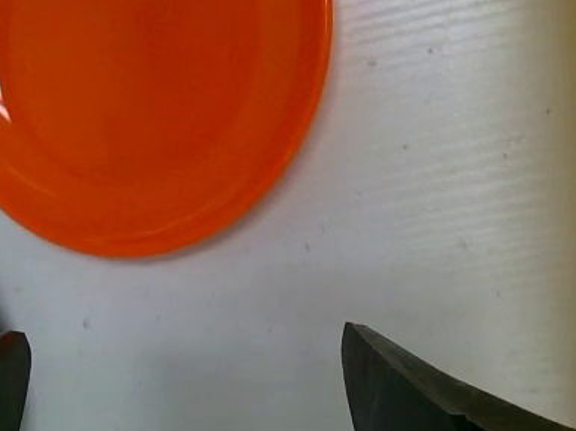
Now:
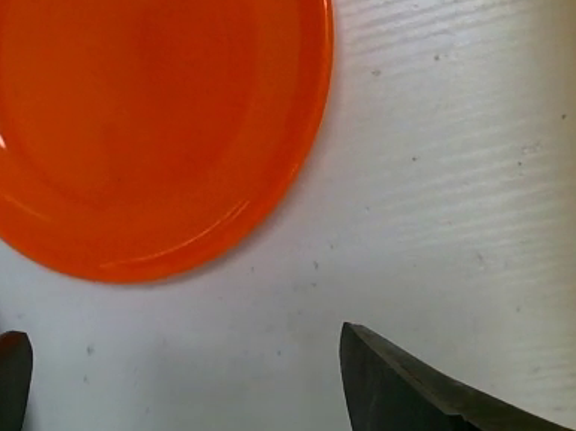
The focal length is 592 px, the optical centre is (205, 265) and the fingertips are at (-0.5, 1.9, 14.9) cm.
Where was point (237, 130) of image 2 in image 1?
[236, 112]
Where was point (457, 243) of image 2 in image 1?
[443, 230]
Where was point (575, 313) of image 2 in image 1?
[552, 302]
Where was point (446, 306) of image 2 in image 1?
[431, 291]
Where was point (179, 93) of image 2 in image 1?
[182, 75]
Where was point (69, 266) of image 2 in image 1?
[69, 240]
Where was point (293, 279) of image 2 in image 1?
[285, 260]
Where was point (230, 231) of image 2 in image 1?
[227, 210]
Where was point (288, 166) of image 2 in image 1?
[284, 148]
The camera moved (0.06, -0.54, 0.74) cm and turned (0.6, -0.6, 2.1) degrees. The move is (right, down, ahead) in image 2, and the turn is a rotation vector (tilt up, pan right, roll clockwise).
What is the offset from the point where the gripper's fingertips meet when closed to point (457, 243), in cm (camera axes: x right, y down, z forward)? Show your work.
Match in image 1: (443, 230)
Lens distortion: small
With the camera's turn undone = (443, 230) rotated by (-0.6, 0.6, -2.1) degrees = (449, 227)
Parallax in y = 227 − 243 = -16 px
Pixels from centre = 227 − 265 = -38 px
Depth = (focal length × move down − pixels from centre × move ahead) / parallax = (592 × (-0.54) − (-38) × 0.74) / (-16) = (-319.68 − (-28.12)) / (-16) = -291.56 / (-16) = 18.2 cm
Right of the camera = (x − centre x) × depth / focal length = (457 − 205) × 18.2 / 592 = 7.7 cm
Down from the camera = (y − centre y) × depth / focal length = (243 − 265) × 18.2 / 592 = -0.7 cm
From the fingertips = (right, down, depth) − fingertips = (7.7, -0.7, 18.2) − (-0.5, 1.9, 14.9) = (8.2, -2.6, 3.3) cm
Between the fingers? no
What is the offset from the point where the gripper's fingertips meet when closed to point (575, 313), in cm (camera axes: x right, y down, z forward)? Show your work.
Match in image 1: (552, 302)
Lens distortion: small, but the shift is too small to rely on once the turn is undone
Estimated depth ≈ 17.3 cm
Right of the camera = (x − centre x) × depth / focal length = (575 − 205) × 17.3 / 592 = 10.8 cm
Down from the camera = (y − centre y) × depth / focal length = (313 − 265) × 17.3 / 592 = 1.4 cm
From the fingertips = (right, down, depth) − fingertips = (10.8, 1.4, 17.3) − (-0.5, 1.9, 14.9) = (11.3, -0.5, 2.4) cm
Between the fingers? no
